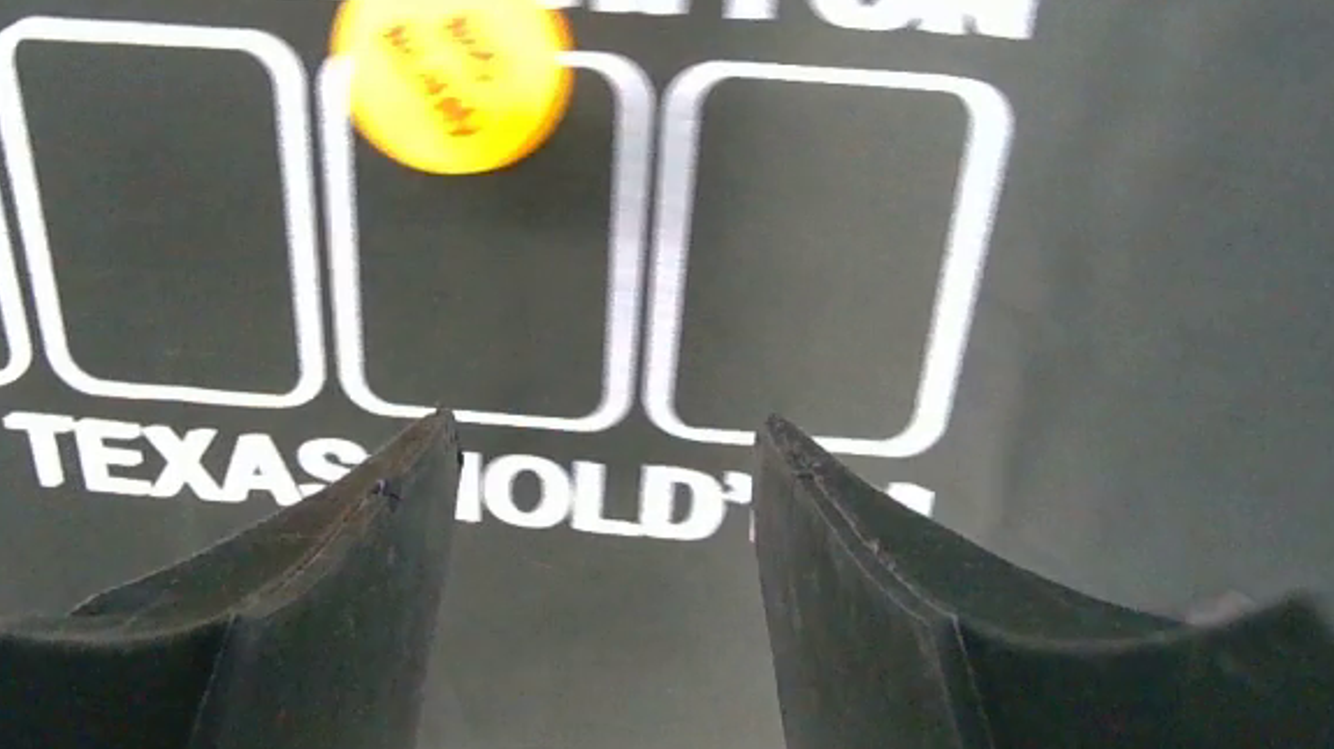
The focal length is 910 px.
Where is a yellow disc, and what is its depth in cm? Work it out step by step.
Position in the image: (458, 91)
Opposite edges: (349, 91), (564, 26)
Apparent span = √((564 - 349)² + (91 - 26)²) = 225 px
True span ≈ 5.1 cm
Distance = focal length × true span / apparent span = 910 × 5.1 / 225 = 20.6 cm
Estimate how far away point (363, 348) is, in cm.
23.2
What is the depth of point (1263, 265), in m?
0.210
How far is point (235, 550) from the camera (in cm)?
8.9
